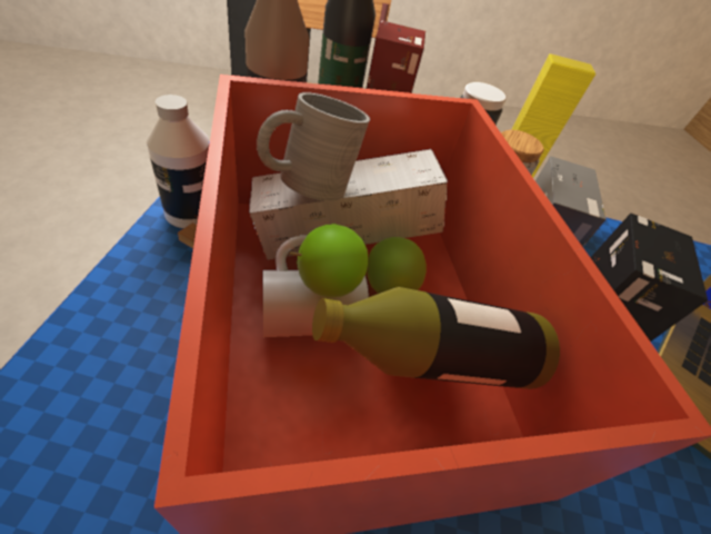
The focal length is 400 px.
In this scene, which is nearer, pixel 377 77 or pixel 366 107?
pixel 366 107

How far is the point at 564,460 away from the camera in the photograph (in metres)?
0.218

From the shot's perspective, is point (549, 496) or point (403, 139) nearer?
point (549, 496)

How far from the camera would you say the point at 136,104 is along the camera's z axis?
228.1 centimetres

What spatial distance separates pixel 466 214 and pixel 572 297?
19.7 centimetres

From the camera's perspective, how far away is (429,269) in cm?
51.4

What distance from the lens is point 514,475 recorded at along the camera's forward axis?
23.1 centimetres

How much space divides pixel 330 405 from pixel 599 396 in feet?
0.733

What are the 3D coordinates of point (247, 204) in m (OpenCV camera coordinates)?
(-0.148, -0.086, 0.539)

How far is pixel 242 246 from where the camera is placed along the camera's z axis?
1.598ft

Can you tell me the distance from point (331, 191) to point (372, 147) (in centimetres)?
15.4

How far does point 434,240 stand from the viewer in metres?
0.553

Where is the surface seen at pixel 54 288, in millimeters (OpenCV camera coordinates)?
(-1079, 78, 1418)

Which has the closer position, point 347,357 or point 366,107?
point 347,357

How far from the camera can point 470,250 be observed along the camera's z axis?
48.2cm

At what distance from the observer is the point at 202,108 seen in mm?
2368

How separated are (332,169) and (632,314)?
0.315 m
